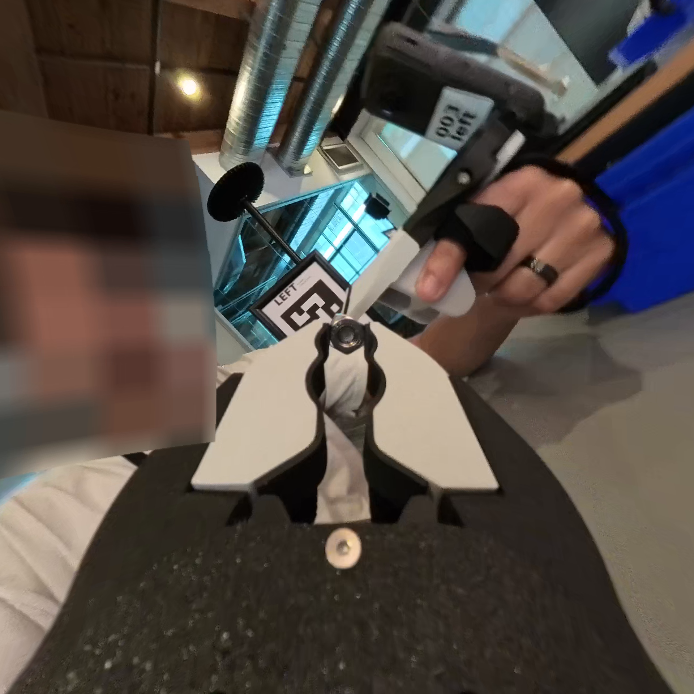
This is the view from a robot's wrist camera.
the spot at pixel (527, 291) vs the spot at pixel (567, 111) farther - The spot at pixel (567, 111).
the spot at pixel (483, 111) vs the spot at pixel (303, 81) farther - The spot at pixel (303, 81).
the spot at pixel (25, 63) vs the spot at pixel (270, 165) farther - The spot at pixel (270, 165).
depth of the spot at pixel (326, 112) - 3.21 meters.
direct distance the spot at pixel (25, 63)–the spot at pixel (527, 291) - 2.78 meters.
